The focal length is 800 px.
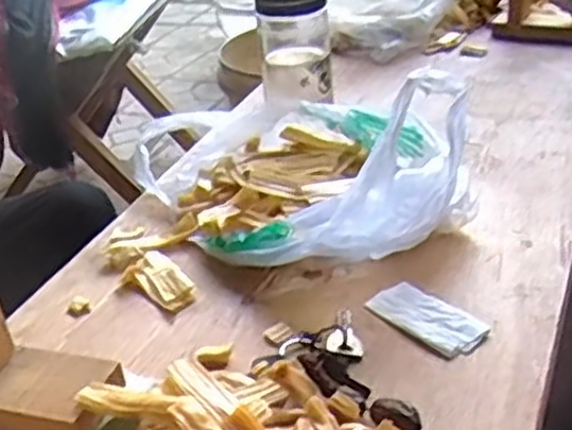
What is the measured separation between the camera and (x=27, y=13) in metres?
1.505

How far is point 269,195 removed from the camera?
2.196 ft

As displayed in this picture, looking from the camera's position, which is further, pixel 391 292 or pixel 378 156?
pixel 391 292

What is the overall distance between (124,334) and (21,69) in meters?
0.969

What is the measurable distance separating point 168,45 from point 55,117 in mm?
1338

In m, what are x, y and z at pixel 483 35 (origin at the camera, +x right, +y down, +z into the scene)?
(0.262, -0.238, 1.085)

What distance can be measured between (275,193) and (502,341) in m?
0.223

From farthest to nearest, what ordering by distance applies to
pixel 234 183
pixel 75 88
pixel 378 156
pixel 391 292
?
pixel 75 88, pixel 234 183, pixel 391 292, pixel 378 156

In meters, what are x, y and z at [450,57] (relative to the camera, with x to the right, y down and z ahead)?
(0.205, -0.196, 1.014)

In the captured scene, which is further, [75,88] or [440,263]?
[75,88]

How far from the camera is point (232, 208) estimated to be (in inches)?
25.96

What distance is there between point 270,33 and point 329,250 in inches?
11.34

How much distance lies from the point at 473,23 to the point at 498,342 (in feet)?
2.211

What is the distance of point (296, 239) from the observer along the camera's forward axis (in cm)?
60.7

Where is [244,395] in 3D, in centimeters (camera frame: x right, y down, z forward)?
(-2.6, 11.3, 50.0)

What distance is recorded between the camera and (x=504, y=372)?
0.516 m

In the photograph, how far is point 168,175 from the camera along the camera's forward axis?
0.772 meters

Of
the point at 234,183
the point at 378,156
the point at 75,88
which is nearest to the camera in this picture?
the point at 378,156

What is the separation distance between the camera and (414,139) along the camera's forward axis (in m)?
0.714

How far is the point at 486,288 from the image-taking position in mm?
600

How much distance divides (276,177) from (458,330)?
211mm

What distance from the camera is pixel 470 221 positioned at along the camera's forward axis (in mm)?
667

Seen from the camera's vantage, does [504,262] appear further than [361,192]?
Yes
